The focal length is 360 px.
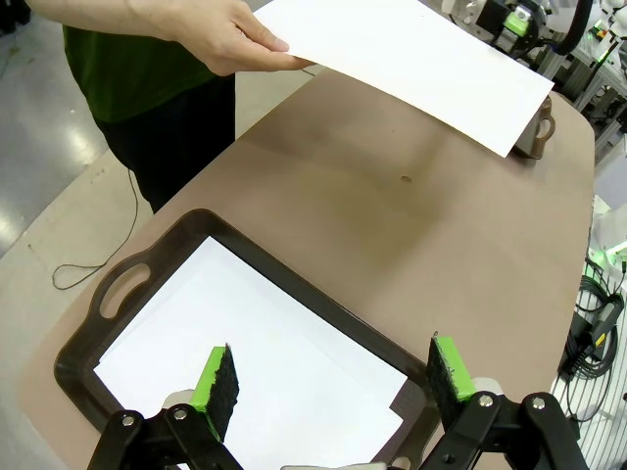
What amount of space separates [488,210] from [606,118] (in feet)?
7.337

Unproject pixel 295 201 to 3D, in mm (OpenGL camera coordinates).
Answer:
(-22, 51, -479)

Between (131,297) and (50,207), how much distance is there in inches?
55.52

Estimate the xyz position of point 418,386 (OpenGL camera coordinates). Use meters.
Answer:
(0.127, -0.174, -0.381)

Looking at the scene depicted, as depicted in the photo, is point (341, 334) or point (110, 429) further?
point (341, 334)

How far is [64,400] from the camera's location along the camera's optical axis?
0.324 meters

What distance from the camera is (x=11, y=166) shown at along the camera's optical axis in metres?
1.400

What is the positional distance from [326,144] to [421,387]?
0.369 metres

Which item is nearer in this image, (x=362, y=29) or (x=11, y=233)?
(x=362, y=29)

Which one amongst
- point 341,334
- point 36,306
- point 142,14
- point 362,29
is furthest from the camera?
point 36,306

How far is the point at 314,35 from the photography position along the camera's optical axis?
32.7cm

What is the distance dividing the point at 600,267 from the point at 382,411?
713 millimetres

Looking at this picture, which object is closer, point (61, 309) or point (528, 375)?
point (528, 375)

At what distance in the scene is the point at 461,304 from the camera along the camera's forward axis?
1.453 ft

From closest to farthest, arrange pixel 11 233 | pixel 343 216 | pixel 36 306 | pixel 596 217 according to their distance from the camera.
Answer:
pixel 343 216
pixel 596 217
pixel 36 306
pixel 11 233

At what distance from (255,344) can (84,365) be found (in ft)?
0.696

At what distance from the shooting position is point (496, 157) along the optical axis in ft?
1.881

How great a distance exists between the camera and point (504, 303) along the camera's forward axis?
0.451 meters

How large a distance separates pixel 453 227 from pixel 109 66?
568 mm

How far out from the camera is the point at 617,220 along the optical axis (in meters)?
0.640

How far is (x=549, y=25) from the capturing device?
1.209 feet

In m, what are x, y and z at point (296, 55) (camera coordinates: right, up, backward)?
(-0.015, 0.177, -0.311)

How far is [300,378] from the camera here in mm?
374
